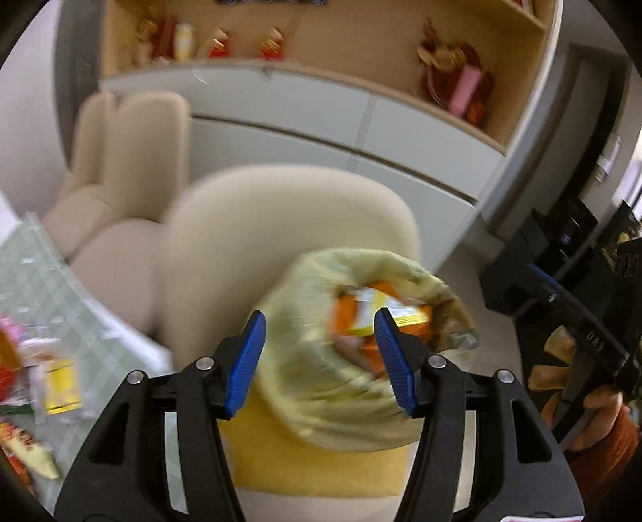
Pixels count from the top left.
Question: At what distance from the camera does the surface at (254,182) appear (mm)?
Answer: 263 millimetres

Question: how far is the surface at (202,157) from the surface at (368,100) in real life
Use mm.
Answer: 612 millimetres

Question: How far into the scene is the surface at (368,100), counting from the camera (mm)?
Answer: 556 millimetres

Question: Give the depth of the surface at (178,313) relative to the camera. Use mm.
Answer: 265 millimetres

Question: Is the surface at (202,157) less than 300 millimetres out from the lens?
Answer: no

